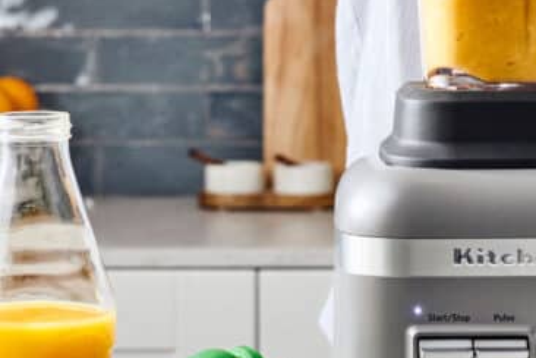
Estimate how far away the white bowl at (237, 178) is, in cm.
308.6
